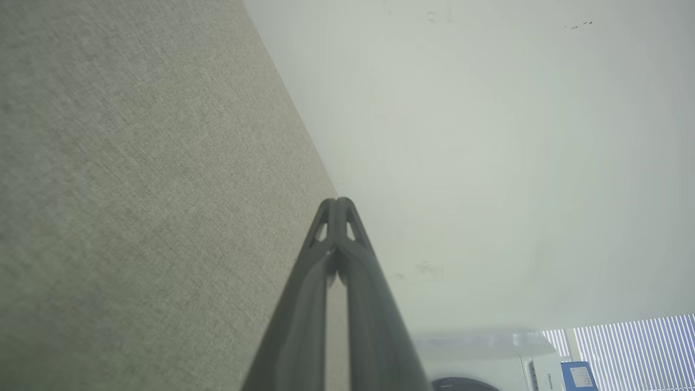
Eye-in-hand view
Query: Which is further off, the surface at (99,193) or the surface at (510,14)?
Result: The surface at (510,14).
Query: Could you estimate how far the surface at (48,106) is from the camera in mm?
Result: 117 millimeters.
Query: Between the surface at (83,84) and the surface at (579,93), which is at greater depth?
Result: The surface at (579,93).
